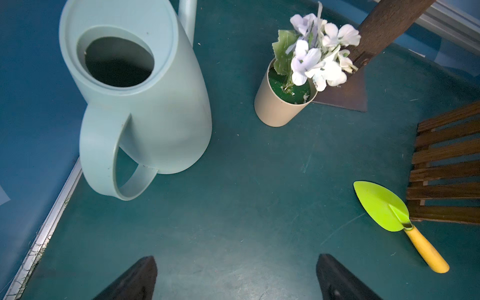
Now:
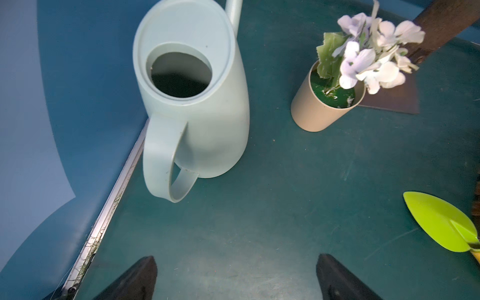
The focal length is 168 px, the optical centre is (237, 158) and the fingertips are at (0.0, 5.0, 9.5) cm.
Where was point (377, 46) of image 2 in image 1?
[323, 46]
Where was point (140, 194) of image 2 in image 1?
[93, 193]
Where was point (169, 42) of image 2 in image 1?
[101, 25]
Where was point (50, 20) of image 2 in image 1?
out of view
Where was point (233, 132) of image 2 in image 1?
[189, 126]
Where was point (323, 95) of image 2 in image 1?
[281, 91]
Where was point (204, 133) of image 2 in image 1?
[153, 126]
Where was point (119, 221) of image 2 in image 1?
[69, 224]
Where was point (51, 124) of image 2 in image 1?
out of view
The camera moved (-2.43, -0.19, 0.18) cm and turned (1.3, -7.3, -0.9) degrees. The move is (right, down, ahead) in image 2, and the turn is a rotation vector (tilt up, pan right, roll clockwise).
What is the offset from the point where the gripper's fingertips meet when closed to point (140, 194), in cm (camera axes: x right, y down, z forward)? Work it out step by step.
In image 1: (93, 193)
Lens distortion: small
With the camera's turn undone = (93, 193) rotated by (-1.3, 7.3, 0.9) degrees = (126, 192)
Parallax in x = 126 - 140 = -14 px
Pixels from centre = 126 - 237 = -111 px
Depth = (focal length × move right - pixels from centre × move ahead) / parallax = (168 × (-2.43) - (-111) × 0.18) / (-14) = (-408.24 - (-19.98)) / (-14) = -388.26 / (-14) = 27.7 cm
Right of the camera ≈ -16.0 cm
Down from the camera ≈ 5.5 cm
From the fingertips = (right, down, depth) - fingertips = (-16.0, 5.5, 27.7) - (0.0, 5.0, 9.5) = (-16.0, 0.5, 18.2) cm
Is that point where the fingertips would close? no
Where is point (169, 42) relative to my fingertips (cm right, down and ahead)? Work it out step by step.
In image 1: (101, 25)
Lens distortion: small
With the camera's turn undone = (101, 25) rotated by (-1.3, 7.3, 0.9) degrees = (137, 40)
Parallax in x = 137 - 169 = -32 px
Pixels from centre = 137 - 237 = -100 px
Depth = (focal length × move right - pixels from centre × move ahead) / parallax = (168 × (-2.43) - (-100) × 0.18) / (-32) = (-408.24 - (-18)) / (-32) = -390.24 / (-32) = 12.2 cm
Right of the camera ≈ -4.9 cm
Down from the camera ≈ -7.9 cm
From the fingertips = (right, down, depth) - fingertips = (-4.9, -7.9, 12.2) - (0.0, 5.0, 9.5) = (-4.9, -12.9, 2.7) cm
Is that point where the fingertips would close? no
